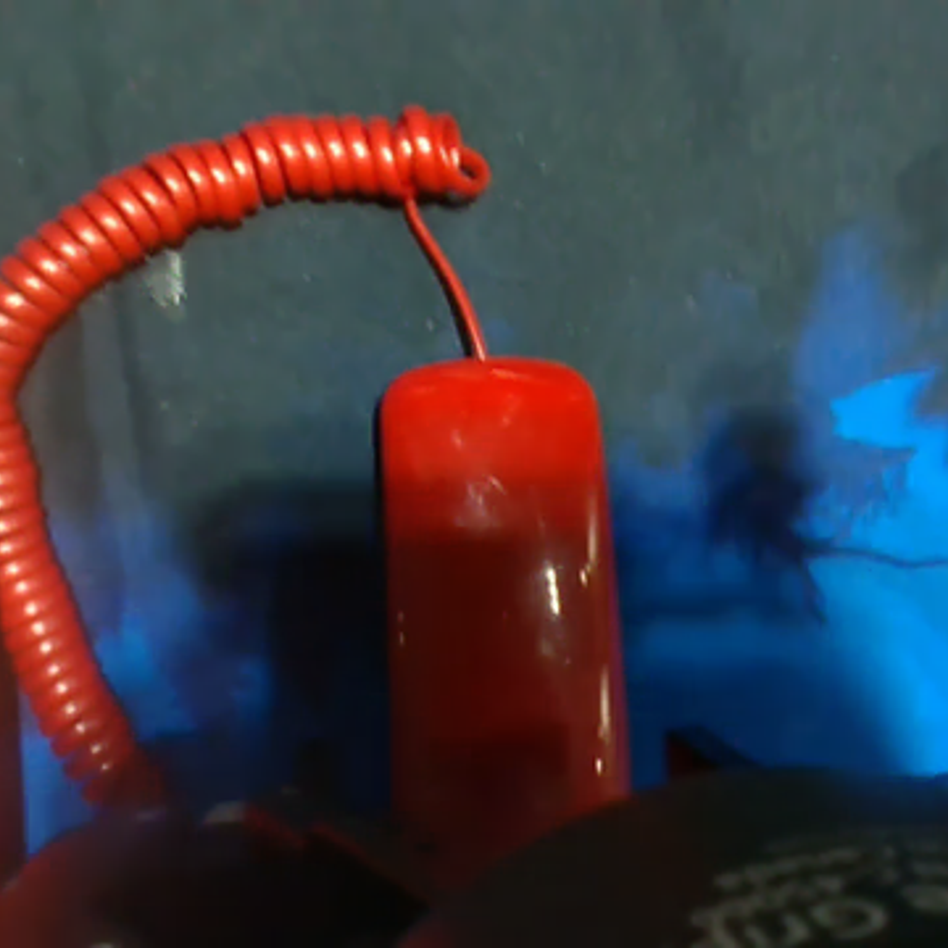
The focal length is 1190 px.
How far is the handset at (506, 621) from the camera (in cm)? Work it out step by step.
Physical size: about 4.6 cm
Edge pixels: (392, 626), (618, 617)
Apparent size = sqrt((618 - 392)^2 + (626 - 617)^2) = 226 px
Distance = focal length * physical size / apparent size = 1190 * 4.6 / 226 = 24.2 cm
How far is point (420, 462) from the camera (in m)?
0.241
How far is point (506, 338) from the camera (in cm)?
26.4
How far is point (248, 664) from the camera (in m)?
0.264
